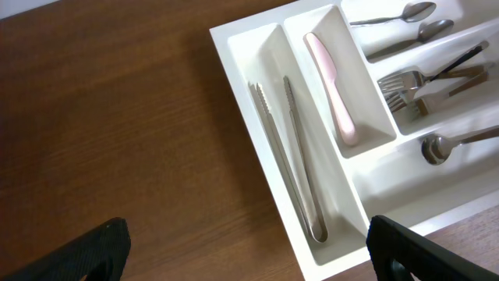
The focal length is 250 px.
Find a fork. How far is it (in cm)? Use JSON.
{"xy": [409, 80], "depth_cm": 36.5}
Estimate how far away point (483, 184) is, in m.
0.333
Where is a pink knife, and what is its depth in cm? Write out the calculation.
Location: (323, 59)
Opposite edges: (312, 32), (354, 144)
Apparent size = sqrt((354 - 312)^2 + (144 - 32)^2) = 120 px
Actual size: about 17.5 cm
Distance from the camera = focal length * actual size / apparent size = 250 * 17.5 / 120 = 36.5 cm
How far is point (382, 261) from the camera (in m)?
0.086
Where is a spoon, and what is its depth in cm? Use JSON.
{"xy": [416, 12], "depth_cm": 38.4}
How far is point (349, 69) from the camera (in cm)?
35.1
